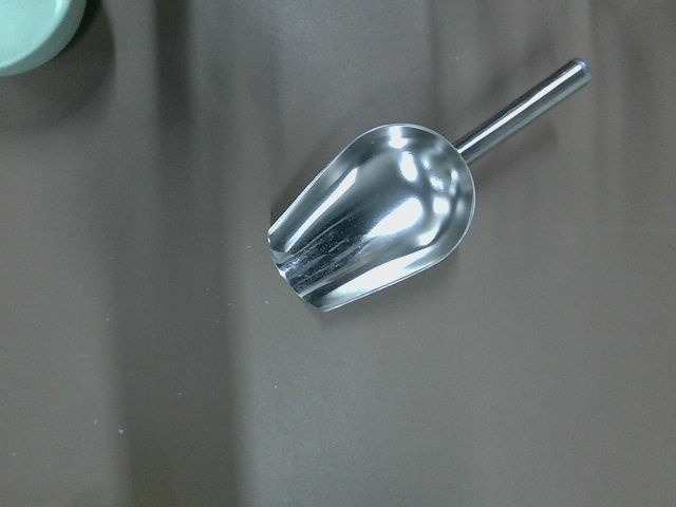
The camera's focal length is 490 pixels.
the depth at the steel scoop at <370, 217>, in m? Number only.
0.345
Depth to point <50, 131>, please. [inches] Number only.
13.7
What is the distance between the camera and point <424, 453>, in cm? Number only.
37.6
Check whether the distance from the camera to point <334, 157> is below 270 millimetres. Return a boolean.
false
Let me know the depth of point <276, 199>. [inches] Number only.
14.2
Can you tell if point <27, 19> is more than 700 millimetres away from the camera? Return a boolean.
false
